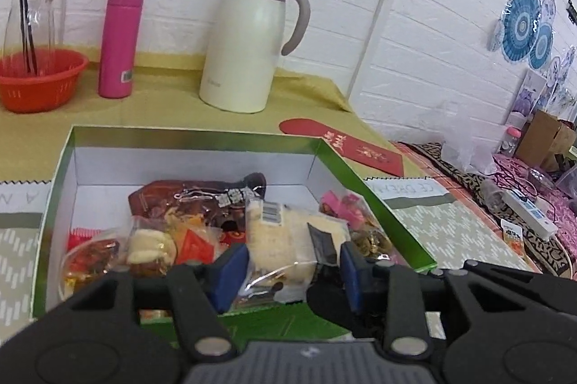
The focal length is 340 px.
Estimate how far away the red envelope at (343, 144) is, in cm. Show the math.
Real span ≈ 22.8 cm
Opposite edges: (283, 121), (402, 167)
Span in pixels = √((402 - 283)² + (167 - 121)²) = 128 px
Distance from the camera = focal length · real span / span in pixels = 340 · 22.8 / 128 = 60.6 cm
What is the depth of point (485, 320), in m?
0.063
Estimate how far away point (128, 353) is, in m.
0.050
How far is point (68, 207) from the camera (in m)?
0.233
